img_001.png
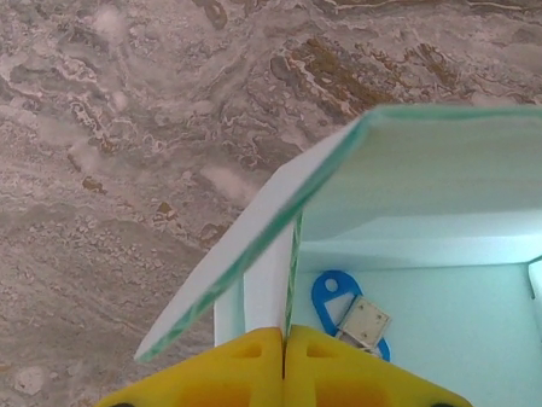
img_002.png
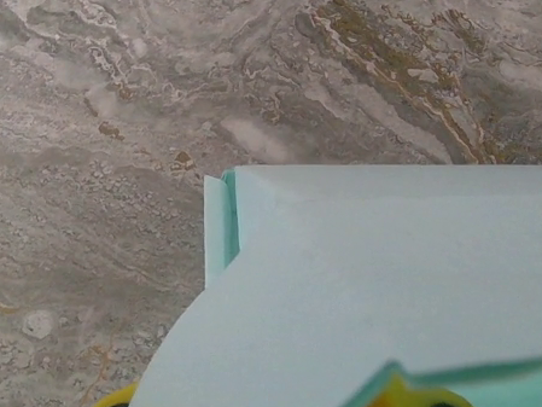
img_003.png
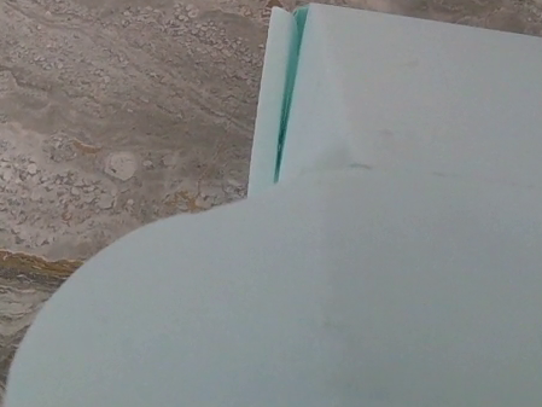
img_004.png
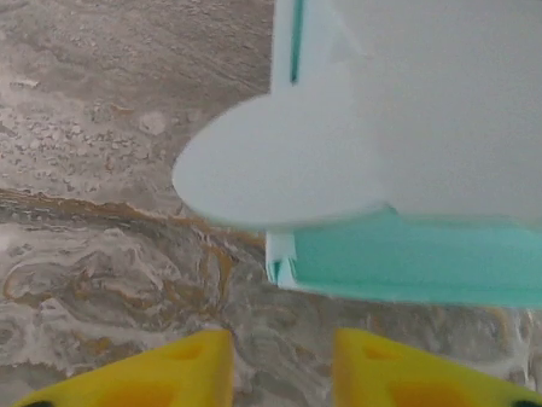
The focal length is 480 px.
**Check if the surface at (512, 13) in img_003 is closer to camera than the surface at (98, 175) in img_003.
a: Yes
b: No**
b

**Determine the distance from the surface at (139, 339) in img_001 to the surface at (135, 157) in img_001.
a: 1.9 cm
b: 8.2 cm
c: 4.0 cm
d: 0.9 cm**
b

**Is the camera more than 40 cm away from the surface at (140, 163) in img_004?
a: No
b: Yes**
a

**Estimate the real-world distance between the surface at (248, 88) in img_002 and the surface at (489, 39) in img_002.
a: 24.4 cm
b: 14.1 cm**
b

